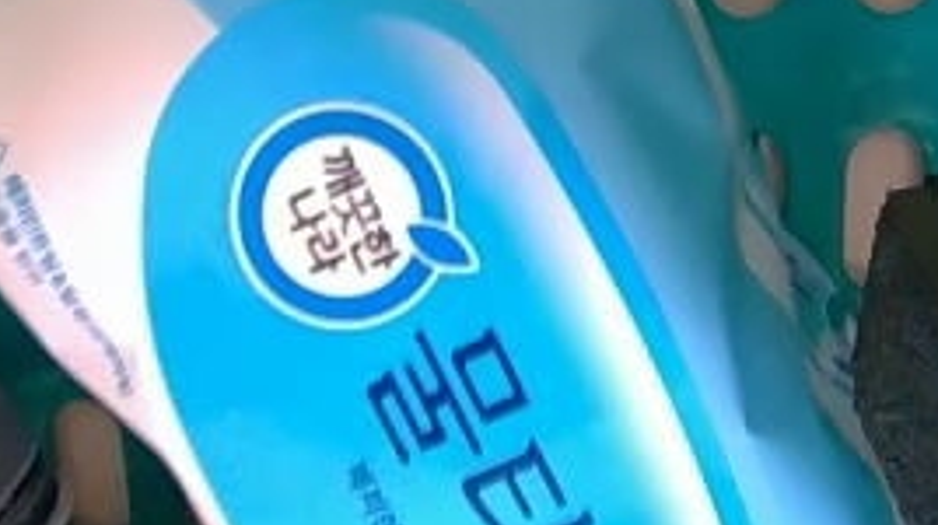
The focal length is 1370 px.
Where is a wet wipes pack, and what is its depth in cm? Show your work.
Pixel: (281, 50)
Edges: (142, 434), (737, 114)
Size in the image = √((737 − 142)² + (434 − 114)²) = 676 px
Physical size ≈ 6.5 cm
Depth = focal length × physical size / size in the image = 1370 × 6.5 / 676 = 13.2 cm
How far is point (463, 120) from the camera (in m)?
0.119
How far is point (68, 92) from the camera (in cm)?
12.6
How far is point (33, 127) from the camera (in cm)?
12.7
